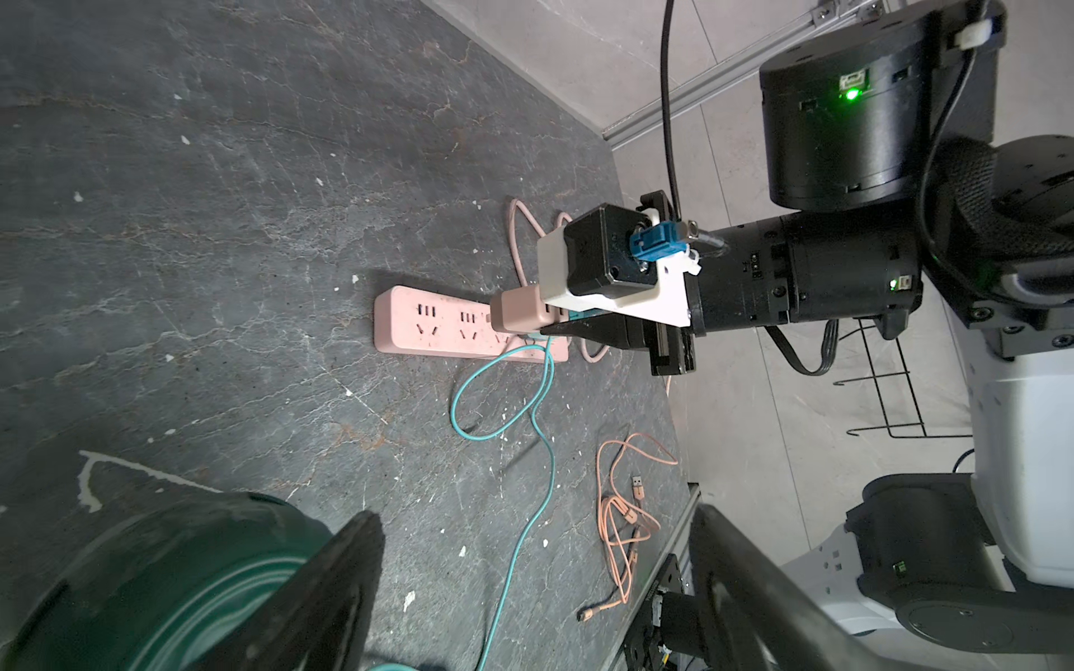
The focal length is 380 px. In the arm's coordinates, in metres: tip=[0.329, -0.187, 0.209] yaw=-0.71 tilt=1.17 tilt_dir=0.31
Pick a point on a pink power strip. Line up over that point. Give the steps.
Pink power strip: pixel (423, 322)
Going straight down, the gripper lands at: (260, 520)
Error right in the image ~ 0.063 m
Error up in the image ~ 0.124 m
Image right, in the arm's axes = (cos(yaw), sin(yaw)) = (cos(-0.71), sin(-0.71)) = (0.758, -0.652)
Image up, in the arm's axes = (-sin(yaw), cos(yaw)) = (0.652, 0.758)
Move = error right * image right + error up * image up = 0.063 * (0.758, -0.652) + 0.124 * (0.652, 0.758) = (0.129, 0.053) m
Goal = tip + move = (0.329, -0.187) + (0.129, 0.053) = (0.458, -0.134) m
Length of the move = sqrt(0.129**2 + 0.053**2) = 0.139 m
Lined up before moving (within 0.02 m)? 0.139 >= 0.02, so no
